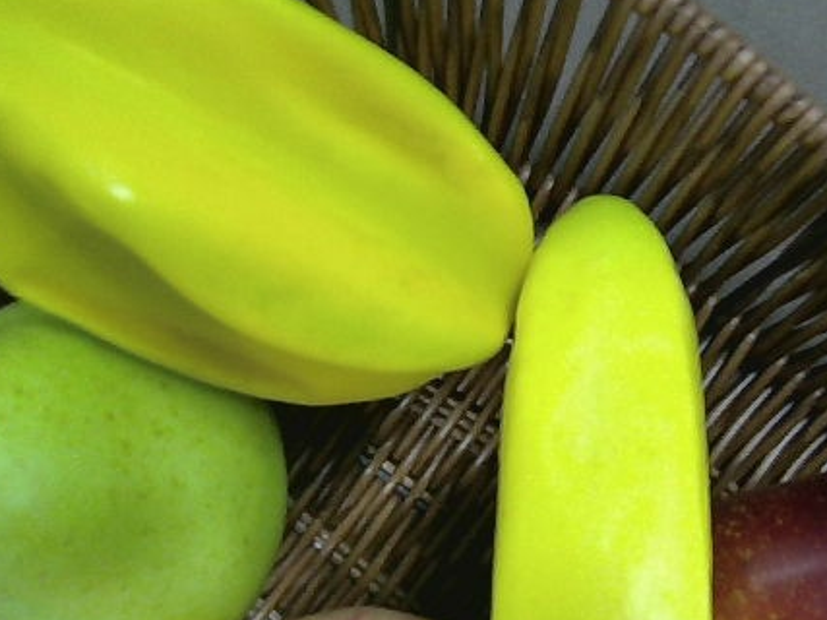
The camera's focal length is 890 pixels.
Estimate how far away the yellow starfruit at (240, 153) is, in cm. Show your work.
Physical size ~ 6.2 cm
Opposite edges: (142, 356), (311, 9)
Apparent size = sqrt((311 - 142)**2 + (356 - 9)**2) = 386 px
Distance = focal length * physical size / apparent size = 890 * 6.2 / 386 = 14.3 cm
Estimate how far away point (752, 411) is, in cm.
21.4
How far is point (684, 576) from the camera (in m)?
0.137
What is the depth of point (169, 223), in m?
0.127
